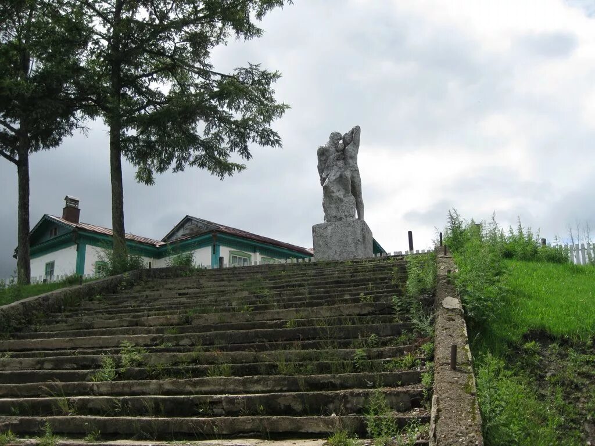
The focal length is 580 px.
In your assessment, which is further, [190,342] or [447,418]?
[190,342]

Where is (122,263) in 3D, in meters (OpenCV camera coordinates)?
(-4.35, 1.01, 14.35)

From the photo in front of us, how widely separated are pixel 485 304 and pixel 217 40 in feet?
47.7

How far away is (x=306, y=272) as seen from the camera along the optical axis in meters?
12.4

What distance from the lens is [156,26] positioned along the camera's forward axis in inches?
688

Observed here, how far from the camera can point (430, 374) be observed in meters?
5.68

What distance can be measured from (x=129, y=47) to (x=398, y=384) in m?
15.1

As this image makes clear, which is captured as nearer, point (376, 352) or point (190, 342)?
point (376, 352)

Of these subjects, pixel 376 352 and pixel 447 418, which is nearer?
pixel 447 418

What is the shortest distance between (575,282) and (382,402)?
243 inches

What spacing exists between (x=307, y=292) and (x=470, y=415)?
17.8ft

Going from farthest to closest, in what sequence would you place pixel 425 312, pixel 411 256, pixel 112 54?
pixel 112 54
pixel 411 256
pixel 425 312

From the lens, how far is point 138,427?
579cm

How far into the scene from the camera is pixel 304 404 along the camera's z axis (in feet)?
18.7

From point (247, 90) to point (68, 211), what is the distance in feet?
52.4

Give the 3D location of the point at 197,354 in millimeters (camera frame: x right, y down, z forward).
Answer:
(-1251, 1652, 7234)

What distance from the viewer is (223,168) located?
61.8 feet

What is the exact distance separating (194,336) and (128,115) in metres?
10.7

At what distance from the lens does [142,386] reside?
667 cm

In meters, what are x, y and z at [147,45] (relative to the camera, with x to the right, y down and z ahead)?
(-4.67, -5.52, 17.92)

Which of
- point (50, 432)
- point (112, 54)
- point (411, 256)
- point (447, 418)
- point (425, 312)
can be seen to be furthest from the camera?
point (112, 54)

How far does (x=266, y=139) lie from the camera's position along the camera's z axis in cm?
1828

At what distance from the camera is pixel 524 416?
201 inches
